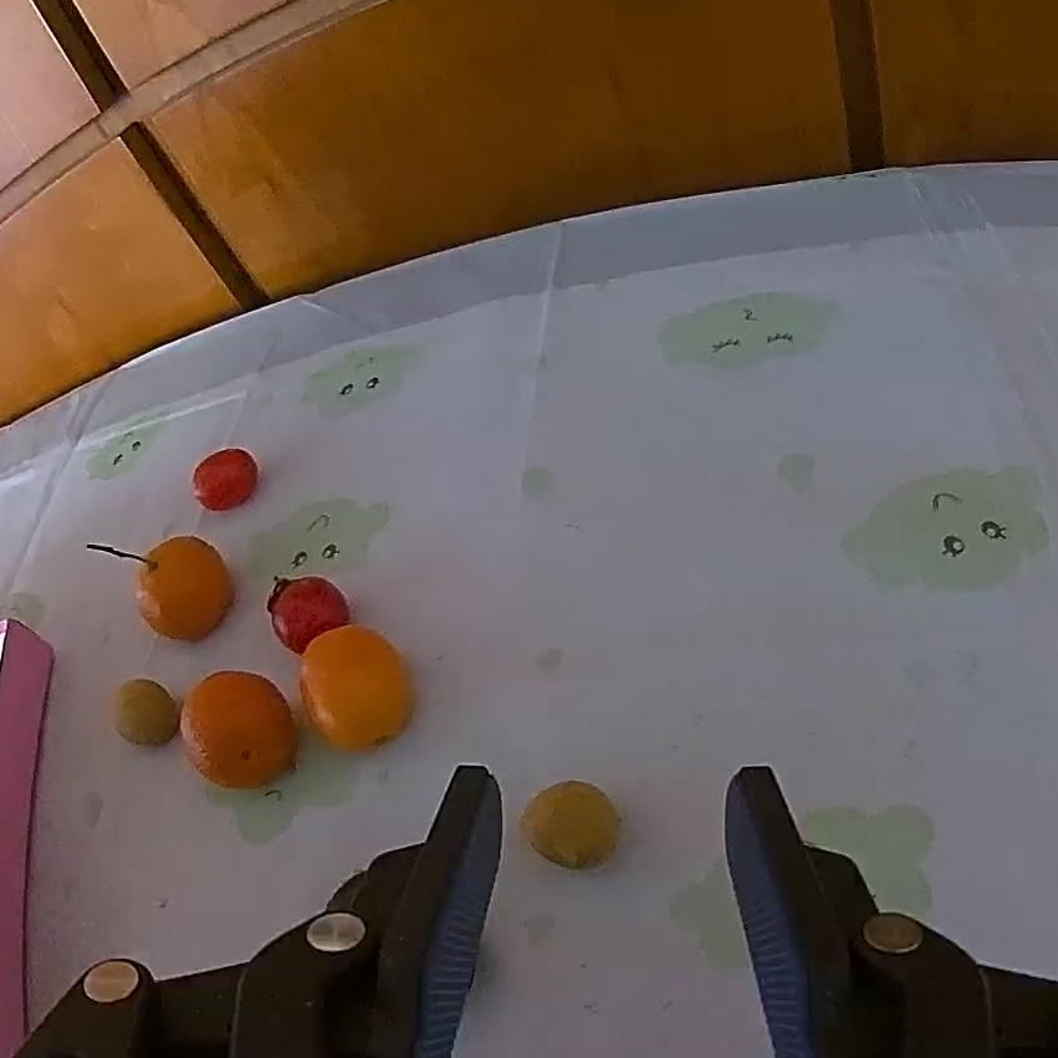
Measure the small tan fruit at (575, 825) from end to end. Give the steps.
True span ≈ 2.6 cm
Endpoints: (528, 802), (619, 847)
Span in the image = √((619 − 528)² + (847 − 802)²) = 102 px
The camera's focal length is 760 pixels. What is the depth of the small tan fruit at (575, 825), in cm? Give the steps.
Depth = focal length × true span ÷ span in the image = 760 × 2.6 ÷ 102 = 19.4 cm
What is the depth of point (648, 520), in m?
0.250
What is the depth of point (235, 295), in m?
0.428
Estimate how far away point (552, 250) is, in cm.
34.9
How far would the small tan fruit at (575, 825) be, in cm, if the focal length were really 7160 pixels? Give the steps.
Depth = focal length × true span ÷ span in the image = 7160 × 2.6 ÷ 102 = 182.5 cm
